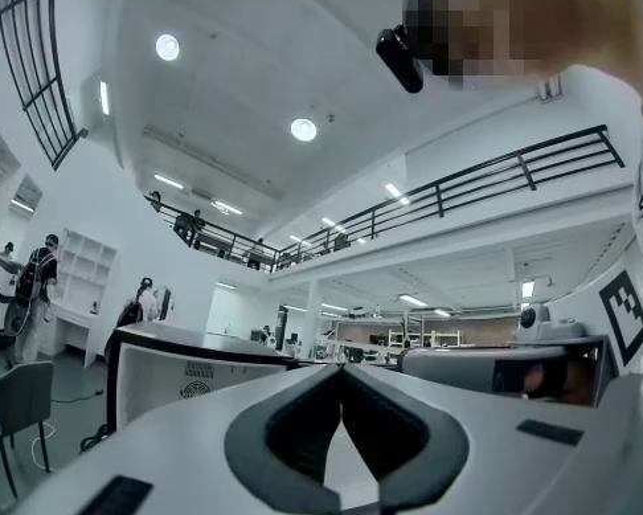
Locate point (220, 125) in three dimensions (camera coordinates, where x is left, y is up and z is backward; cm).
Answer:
(248.9, 320.8, -414.7)

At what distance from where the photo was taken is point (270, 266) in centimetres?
582.3

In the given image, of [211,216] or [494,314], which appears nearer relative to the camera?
[494,314]

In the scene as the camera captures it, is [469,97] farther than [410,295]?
No

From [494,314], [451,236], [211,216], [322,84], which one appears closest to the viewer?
[451,236]

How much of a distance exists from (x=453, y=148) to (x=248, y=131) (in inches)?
172.94

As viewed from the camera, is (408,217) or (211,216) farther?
(211,216)

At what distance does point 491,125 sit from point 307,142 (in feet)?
12.02

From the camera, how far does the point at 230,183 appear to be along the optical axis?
5876mm

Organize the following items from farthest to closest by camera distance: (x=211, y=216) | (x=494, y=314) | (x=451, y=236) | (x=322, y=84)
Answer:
(x=211, y=216) > (x=494, y=314) > (x=322, y=84) > (x=451, y=236)

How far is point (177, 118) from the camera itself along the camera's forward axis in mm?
3952

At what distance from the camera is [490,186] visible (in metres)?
2.05

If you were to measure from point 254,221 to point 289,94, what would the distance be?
4.59 metres

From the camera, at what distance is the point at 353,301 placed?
487.2 cm

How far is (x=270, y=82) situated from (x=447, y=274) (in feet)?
16.06

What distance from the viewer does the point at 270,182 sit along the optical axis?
5715 millimetres

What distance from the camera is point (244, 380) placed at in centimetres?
58.6

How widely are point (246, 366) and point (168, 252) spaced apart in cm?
386.6

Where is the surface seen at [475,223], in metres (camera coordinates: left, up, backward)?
(-1.778, 0.418, -1.931)

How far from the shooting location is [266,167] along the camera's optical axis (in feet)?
17.18

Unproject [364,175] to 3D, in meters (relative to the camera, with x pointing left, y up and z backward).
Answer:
(-0.935, 1.835, -4.208)

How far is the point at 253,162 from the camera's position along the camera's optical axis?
510.2 cm

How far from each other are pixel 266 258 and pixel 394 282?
12.060ft
